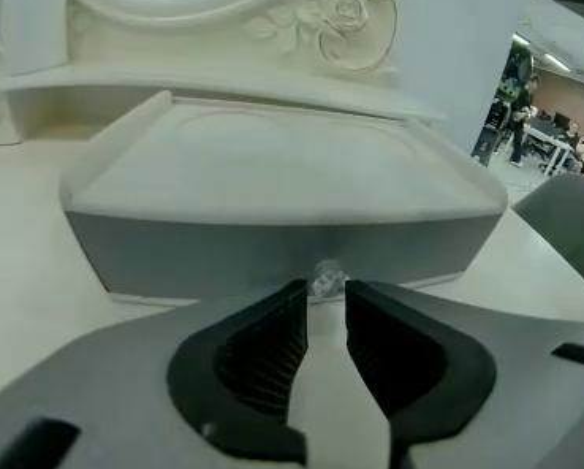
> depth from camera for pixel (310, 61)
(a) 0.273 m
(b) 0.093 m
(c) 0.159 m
(a)
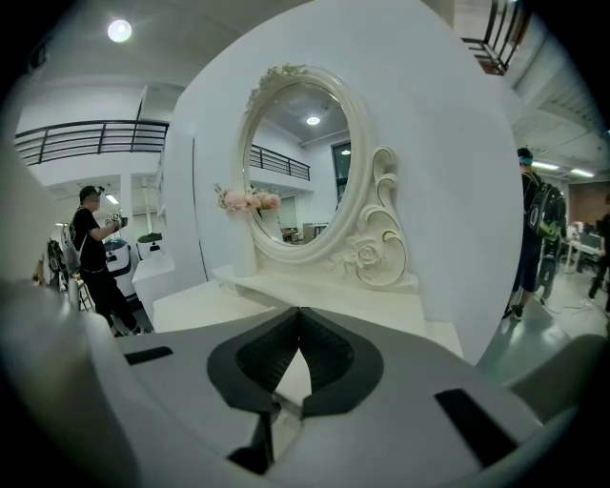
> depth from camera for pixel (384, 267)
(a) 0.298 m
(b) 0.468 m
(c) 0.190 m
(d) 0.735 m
(a)
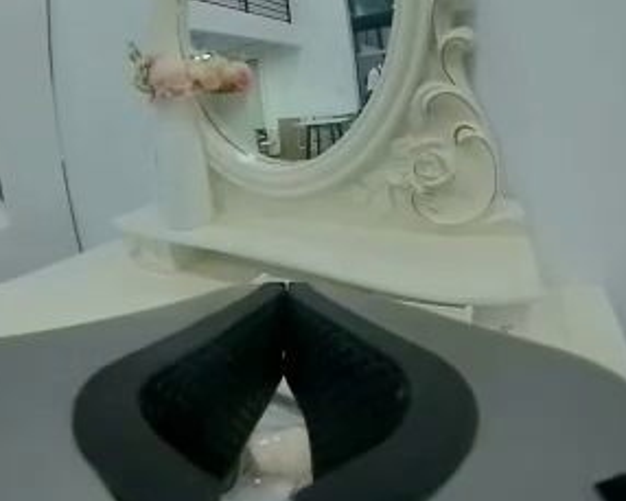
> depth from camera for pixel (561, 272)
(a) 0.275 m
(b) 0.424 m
(b)
